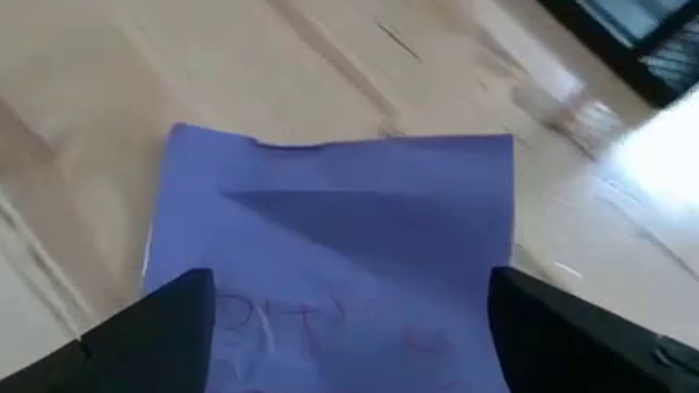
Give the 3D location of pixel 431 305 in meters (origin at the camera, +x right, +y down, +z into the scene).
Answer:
(0.018, 0.024, 0.127)

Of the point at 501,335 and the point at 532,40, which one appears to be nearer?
the point at 501,335

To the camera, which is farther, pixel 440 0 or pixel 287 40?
pixel 440 0

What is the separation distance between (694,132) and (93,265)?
0.175 metres

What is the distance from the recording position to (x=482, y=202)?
0.140 meters

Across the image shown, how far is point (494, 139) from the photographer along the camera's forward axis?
151 mm

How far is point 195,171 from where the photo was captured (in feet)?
0.405

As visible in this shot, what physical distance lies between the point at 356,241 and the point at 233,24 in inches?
2.59

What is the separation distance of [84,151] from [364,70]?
0.242 ft

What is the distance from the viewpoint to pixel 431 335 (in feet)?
0.407

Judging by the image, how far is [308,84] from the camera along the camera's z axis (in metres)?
0.142

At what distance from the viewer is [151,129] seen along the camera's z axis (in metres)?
0.124

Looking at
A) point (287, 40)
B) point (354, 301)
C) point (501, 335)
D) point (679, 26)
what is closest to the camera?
point (501, 335)

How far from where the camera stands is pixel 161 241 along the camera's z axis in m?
0.115

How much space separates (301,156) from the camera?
5.19 inches

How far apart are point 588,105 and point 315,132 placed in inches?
3.38

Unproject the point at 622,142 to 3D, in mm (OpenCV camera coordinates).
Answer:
(79, -16, 166)

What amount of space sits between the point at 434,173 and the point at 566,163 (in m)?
0.042

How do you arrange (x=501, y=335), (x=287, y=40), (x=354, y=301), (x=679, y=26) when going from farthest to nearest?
1. (x=679, y=26)
2. (x=287, y=40)
3. (x=354, y=301)
4. (x=501, y=335)

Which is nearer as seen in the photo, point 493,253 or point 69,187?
point 69,187

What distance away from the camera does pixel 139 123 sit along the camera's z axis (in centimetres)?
12.4

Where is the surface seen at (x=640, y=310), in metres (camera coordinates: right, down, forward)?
(0.073, 0.029, 0.144)
